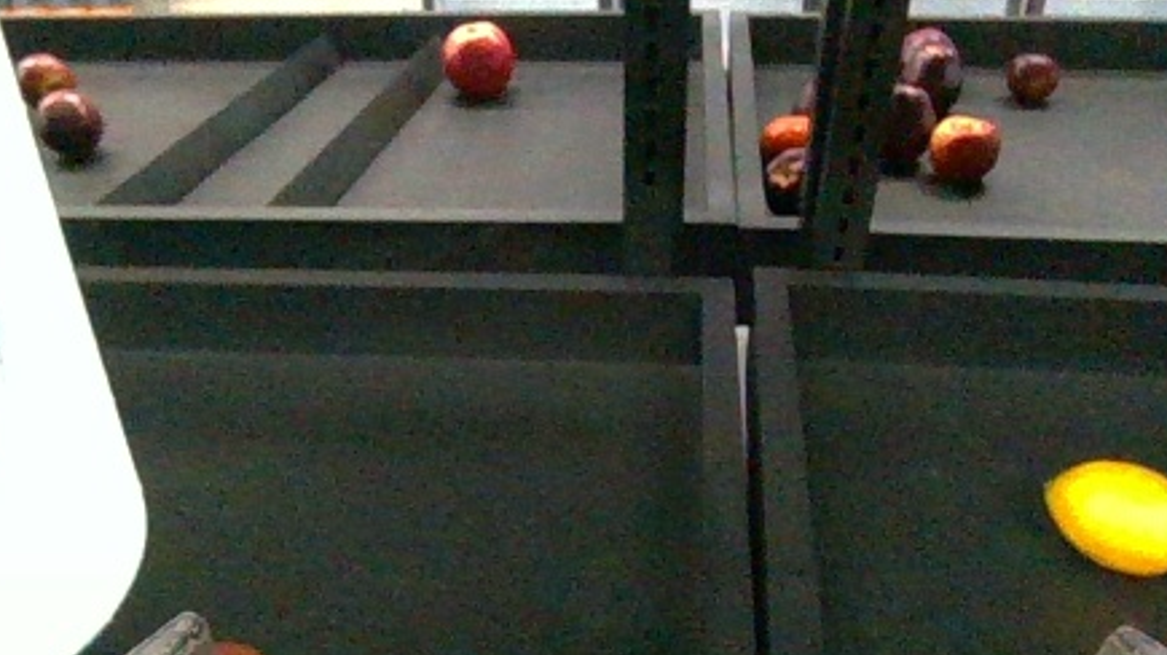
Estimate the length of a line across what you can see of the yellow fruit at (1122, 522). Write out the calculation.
Actual span ≈ 7.1 cm
Opposite edges: (1108, 567), (1142, 465)
Span in pixels = √((1142 − 1108)² + (567 − 465)²) = 108 px
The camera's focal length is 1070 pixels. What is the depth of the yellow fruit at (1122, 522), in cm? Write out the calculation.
Depth = focal length × actual span ÷ span in pixels = 1070 × 7.1 ÷ 108 = 70.3 cm
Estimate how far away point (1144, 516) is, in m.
0.659
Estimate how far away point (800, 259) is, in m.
0.909
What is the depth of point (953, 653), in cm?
61.8
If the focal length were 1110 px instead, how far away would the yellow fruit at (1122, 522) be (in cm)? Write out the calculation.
Depth = focal length × actual span ÷ span in pixels = 1110 × 7.1 ÷ 108 = 73.0 cm
